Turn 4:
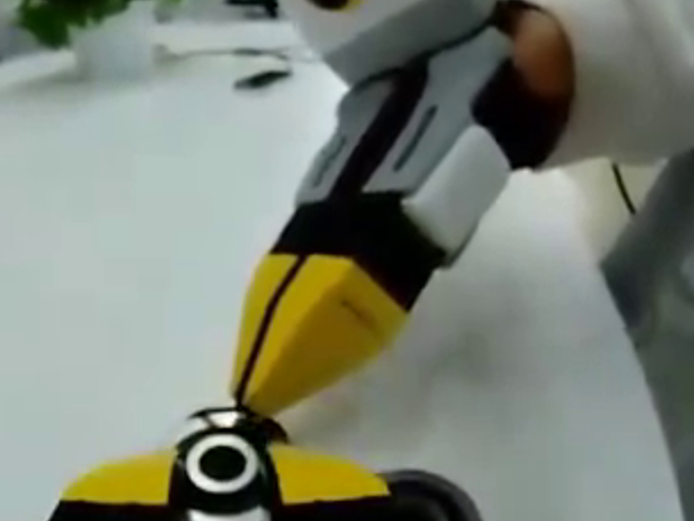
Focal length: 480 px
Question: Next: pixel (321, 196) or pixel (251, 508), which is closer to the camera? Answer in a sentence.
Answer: Depth-wise, of pixel (321, 196) and pixel (251, 508), the nearer is pixel (251, 508).

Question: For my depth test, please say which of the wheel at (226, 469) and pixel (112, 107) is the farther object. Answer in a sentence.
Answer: Seen from the camera, of the wheel at (226, 469) and pixel (112, 107) the further one is pixel (112, 107).

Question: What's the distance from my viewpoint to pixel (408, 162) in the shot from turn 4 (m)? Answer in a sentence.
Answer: The image puts pixel (408, 162) in the shot from turn 4 at a depth of 0.134 metres.

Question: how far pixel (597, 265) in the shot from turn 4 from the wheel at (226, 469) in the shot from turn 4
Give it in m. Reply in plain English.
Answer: Straight-line distance, pixel (597, 265) in the shot from turn 4 to the wheel at (226, 469) in the shot from turn 4: 0.256 metres.

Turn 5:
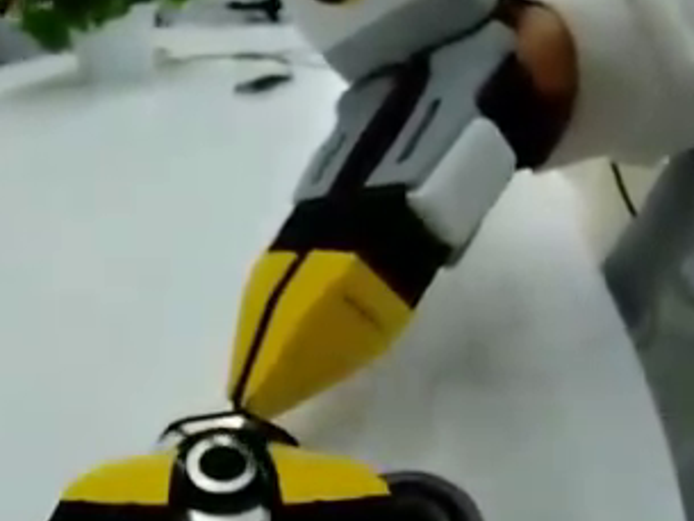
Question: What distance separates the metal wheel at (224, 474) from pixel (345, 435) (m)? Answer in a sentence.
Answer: From the metal wheel at (224, 474) to pixel (345, 435) it is 0.060 metres.

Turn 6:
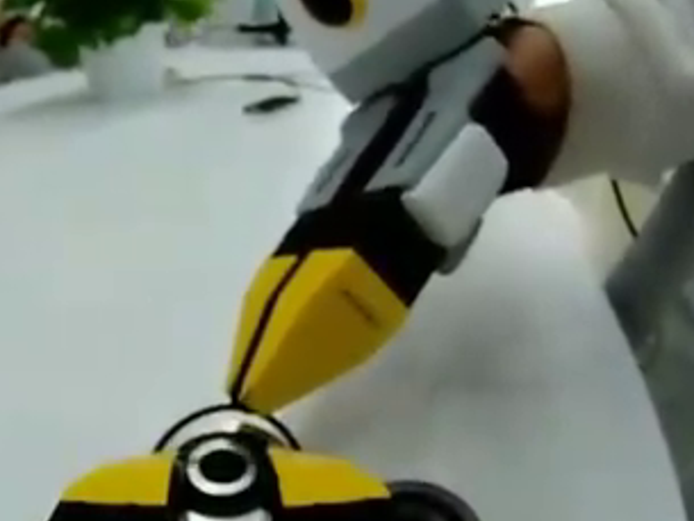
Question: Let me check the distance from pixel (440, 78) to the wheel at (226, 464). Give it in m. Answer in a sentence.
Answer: The real-world distance between pixel (440, 78) and the wheel at (226, 464) is approximately 0.142 metres.

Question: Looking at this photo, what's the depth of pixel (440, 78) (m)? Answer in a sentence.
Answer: The distance between the lens and pixel (440, 78) is 0.162 metres.

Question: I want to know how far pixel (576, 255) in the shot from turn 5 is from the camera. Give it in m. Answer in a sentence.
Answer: From the look of it, pixel (576, 255) in the shot from turn 5 is 0.283 metres from the camera.

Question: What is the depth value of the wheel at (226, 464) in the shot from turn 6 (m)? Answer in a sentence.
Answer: Seen from the camera, the wheel at (226, 464) in the shot from turn 6 lies at a depth of 0.118 metres.

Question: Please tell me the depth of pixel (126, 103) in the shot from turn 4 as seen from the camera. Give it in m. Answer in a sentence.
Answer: The image puts pixel (126, 103) in the shot from turn 4 at a depth of 0.523 metres.

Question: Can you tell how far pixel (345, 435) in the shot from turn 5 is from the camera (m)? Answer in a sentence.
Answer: Seen from the camera, pixel (345, 435) in the shot from turn 5 lies at a depth of 0.158 metres.

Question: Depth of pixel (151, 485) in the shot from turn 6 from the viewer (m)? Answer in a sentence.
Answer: The camera depth at pixel (151, 485) in the shot from turn 6 is 0.086 metres.

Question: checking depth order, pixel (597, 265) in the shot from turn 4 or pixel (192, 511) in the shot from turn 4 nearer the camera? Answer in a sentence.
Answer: When pixel (597, 265) in the shot from turn 4 and pixel (192, 511) in the shot from turn 4 are compared by distance to the camera, the closer is pixel (192, 511) in the shot from turn 4.

